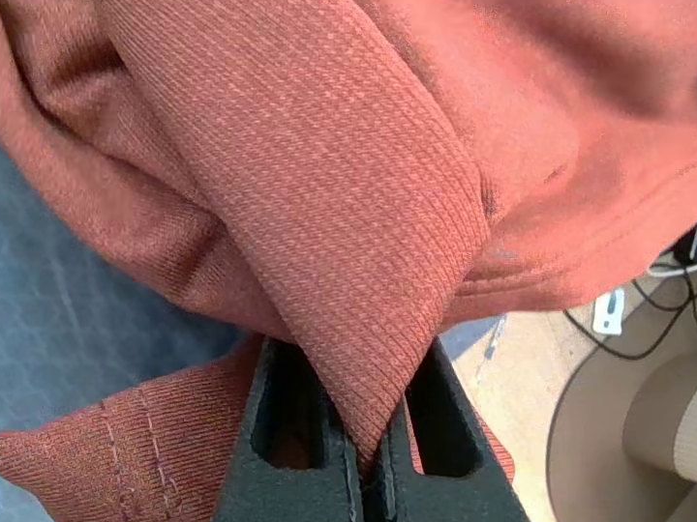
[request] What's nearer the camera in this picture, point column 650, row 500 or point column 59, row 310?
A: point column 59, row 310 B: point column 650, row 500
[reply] A
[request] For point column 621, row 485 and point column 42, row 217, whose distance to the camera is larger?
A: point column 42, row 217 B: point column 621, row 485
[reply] B
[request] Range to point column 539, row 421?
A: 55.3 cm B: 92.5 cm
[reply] B
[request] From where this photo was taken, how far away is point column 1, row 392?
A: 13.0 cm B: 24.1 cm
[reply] A
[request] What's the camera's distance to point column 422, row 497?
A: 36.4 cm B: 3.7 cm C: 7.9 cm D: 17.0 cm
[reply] C
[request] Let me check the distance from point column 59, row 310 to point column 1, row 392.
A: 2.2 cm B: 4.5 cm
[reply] A
